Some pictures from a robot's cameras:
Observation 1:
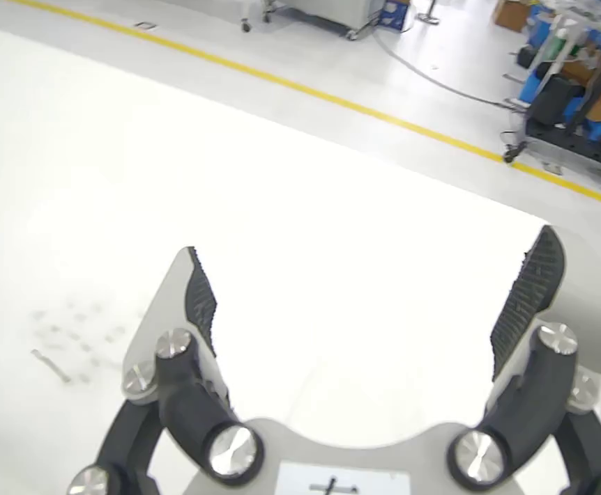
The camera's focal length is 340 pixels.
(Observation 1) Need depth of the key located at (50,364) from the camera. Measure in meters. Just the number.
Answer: 0.25
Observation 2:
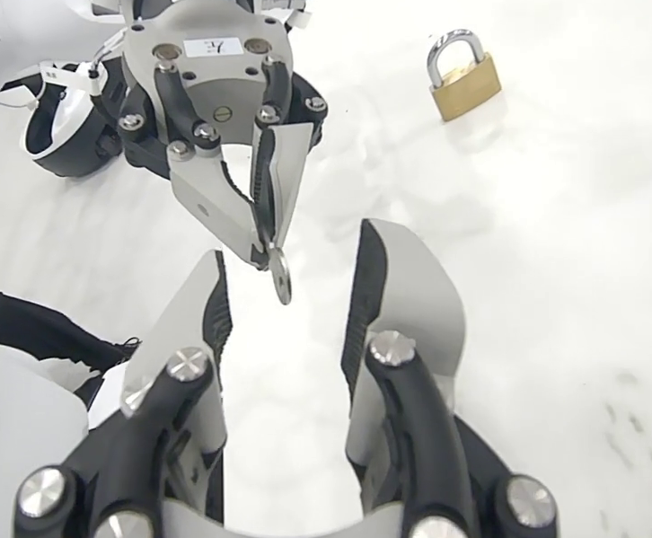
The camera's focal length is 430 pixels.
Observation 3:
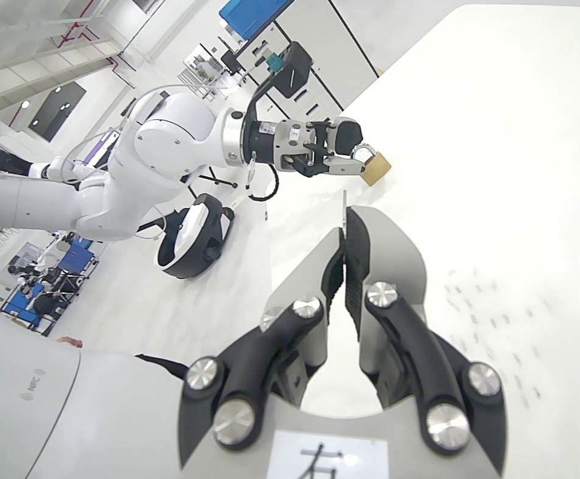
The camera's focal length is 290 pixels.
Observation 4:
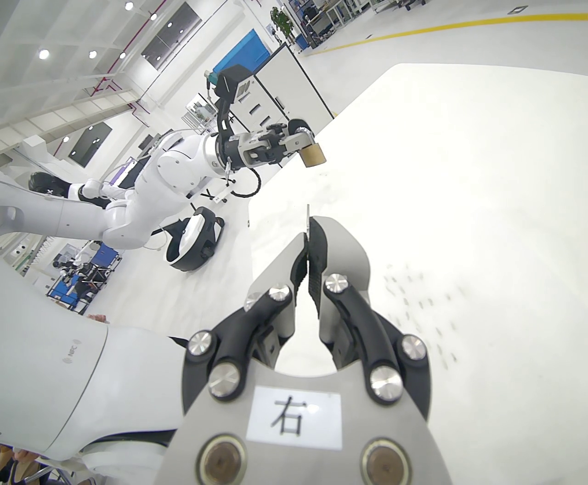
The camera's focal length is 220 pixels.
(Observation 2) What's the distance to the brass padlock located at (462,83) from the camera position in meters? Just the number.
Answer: 0.31
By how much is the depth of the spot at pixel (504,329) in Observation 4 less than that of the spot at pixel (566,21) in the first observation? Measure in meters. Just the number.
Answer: 2.08
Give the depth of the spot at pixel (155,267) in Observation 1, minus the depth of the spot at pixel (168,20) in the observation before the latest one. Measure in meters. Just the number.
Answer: -4.72
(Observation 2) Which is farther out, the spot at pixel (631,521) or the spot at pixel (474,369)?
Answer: spot at pixel (474,369)
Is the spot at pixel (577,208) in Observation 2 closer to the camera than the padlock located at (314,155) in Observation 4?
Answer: Yes
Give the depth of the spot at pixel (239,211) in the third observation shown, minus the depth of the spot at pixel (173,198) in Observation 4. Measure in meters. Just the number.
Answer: 2.28
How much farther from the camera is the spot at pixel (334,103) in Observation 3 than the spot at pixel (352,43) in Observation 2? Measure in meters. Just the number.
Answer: 1.58
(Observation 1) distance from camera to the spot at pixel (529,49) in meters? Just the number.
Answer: 3.26
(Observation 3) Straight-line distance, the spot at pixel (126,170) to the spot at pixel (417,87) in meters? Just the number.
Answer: 0.48
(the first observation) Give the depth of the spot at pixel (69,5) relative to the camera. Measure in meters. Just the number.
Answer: 2.41
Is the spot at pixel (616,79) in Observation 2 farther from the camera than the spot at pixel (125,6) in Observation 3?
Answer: No
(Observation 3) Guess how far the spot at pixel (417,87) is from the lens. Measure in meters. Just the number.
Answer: 0.47
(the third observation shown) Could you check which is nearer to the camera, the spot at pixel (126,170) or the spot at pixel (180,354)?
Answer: spot at pixel (126,170)
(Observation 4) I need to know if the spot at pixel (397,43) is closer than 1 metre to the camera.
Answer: No
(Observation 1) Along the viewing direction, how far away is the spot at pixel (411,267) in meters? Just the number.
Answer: 0.34
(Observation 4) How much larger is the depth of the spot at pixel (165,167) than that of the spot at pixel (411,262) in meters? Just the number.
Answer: 0.13
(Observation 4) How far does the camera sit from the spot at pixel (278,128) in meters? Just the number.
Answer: 0.38
